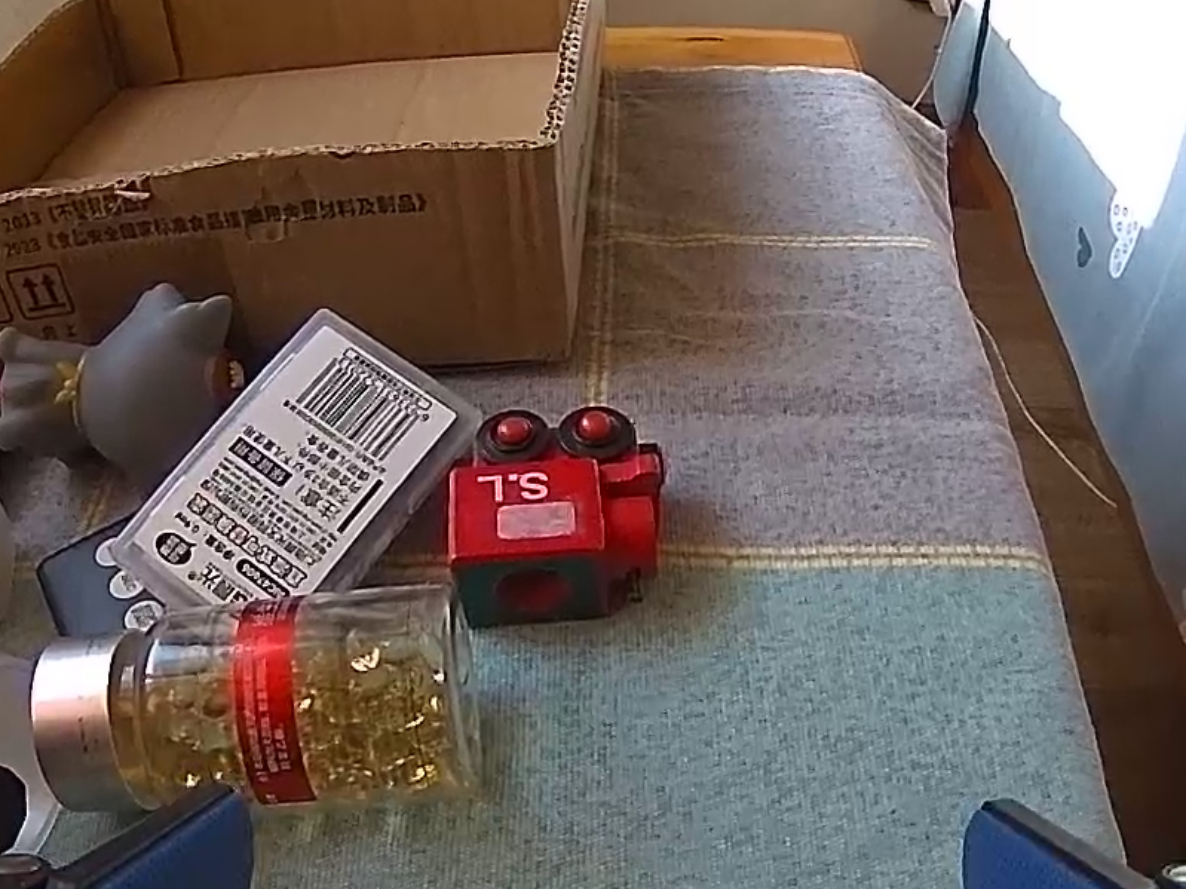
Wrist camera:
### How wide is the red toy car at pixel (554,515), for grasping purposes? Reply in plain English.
The true width of the red toy car at pixel (554,515) is 4.9 cm.

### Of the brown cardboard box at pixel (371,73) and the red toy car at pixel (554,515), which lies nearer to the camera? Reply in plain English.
Of the two, the brown cardboard box at pixel (371,73) and the red toy car at pixel (554,515), the one nearest the camera is the red toy car.

